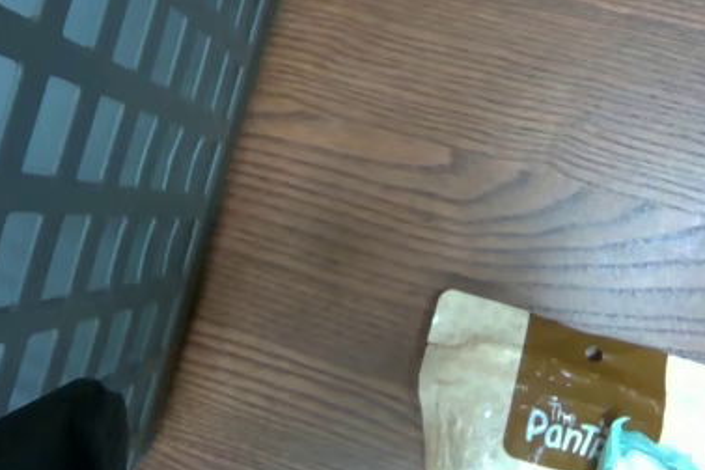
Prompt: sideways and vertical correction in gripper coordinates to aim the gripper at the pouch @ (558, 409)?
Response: 0.066 meters right, 0.126 meters down

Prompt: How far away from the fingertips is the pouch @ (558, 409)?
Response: approximately 0.191 meters

